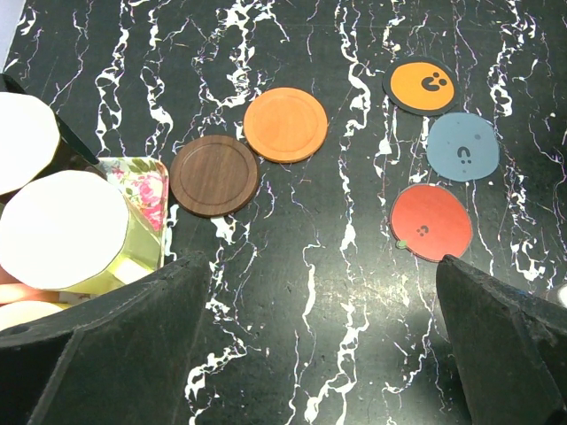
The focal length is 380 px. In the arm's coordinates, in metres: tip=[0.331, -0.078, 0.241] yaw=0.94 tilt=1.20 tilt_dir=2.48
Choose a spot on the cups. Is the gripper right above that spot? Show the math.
Cups: at (60, 230)
Spot straight below the gripper: (304, 311)
Offset right in the picture ≈ -0.168 m
Offset up in the picture ≈ 0.041 m
Picture right, in the arm's axes = (cos(yaw), sin(yaw)) = (cos(0.94), sin(0.94)) = (0.590, 0.808)
Picture up, in the arm's axes = (-sin(yaw), cos(yaw)) = (-0.808, 0.590)
Move = offset right × picture right + offset up × picture up = -0.168 × (0.590, 0.808) + 0.041 × (-0.808, 0.590) = (-0.132, -0.112) m
New position = tip + move = (0.331, -0.078) + (-0.132, -0.112) = (0.199, -0.190) m
Distance to move = √((-0.132)² + (-0.112)²) = 0.173 m
Lined up (within 0.02 m)? 0.173 ≥ 0.02, so no
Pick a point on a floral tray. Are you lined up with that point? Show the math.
Floral tray: at (144, 181)
Spot straight below the gripper: (304, 311)
Offset right in the picture ≈ -0.165 m
Offset up in the picture ≈ 0.125 m
Picture right, in the arm's axes = (cos(yaw), sin(yaw)) = (cos(0.94), sin(0.94)) = (0.590, 0.808)
Picture up, in the arm's axes = (-sin(yaw), cos(yaw)) = (-0.808, 0.590)
Move = offset right × picture right + offset up × picture up = -0.165 × (0.590, 0.808) + 0.125 × (-0.808, 0.590) = (-0.198, -0.060) m
New position = tip + move = (0.331, -0.078) + (-0.198, -0.060) = (0.133, -0.138) m
Distance to move = √((-0.198)² + (-0.060)²) = 0.207 m
Lined up (within 0.02 m)? 0.207 ≥ 0.02, so no
